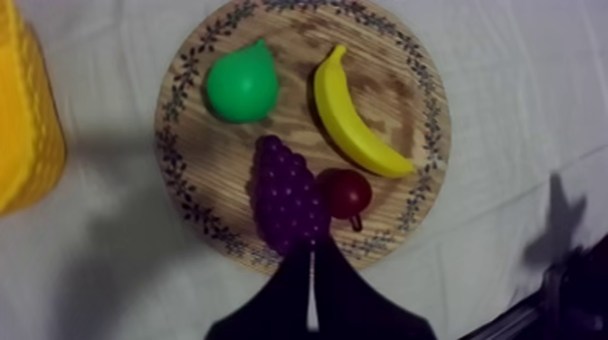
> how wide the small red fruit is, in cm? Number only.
4.5
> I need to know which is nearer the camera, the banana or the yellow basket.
yellow basket
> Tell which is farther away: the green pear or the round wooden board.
round wooden board
